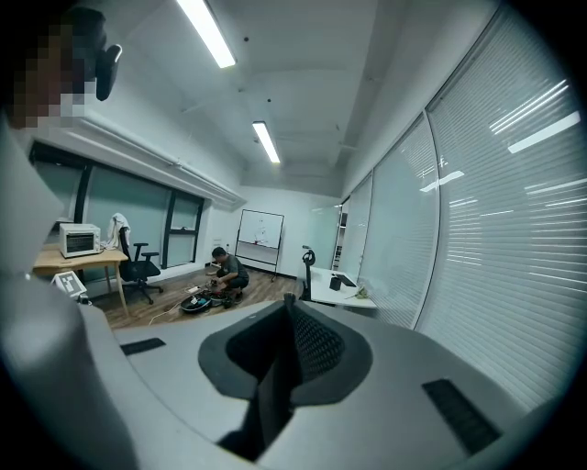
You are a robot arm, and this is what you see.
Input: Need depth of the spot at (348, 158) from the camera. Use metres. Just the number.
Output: 3.45
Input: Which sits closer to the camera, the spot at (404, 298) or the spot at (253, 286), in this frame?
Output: spot at (404, 298)
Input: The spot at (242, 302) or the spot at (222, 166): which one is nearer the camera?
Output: spot at (242, 302)
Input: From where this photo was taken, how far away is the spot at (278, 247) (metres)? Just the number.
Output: 3.91
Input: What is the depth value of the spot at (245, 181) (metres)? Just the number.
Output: 4.41
